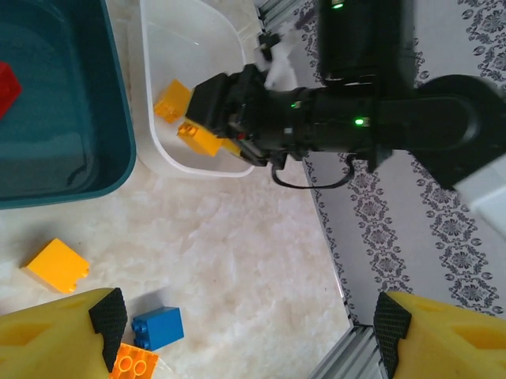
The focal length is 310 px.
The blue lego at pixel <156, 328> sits 12.2 inches from the camera.
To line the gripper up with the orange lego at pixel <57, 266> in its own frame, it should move 6.5 inches left and 3.9 inches down.
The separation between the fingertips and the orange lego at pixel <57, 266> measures 9.3 inches.
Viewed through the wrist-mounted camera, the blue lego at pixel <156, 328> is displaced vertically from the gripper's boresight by 7.4 inches down.
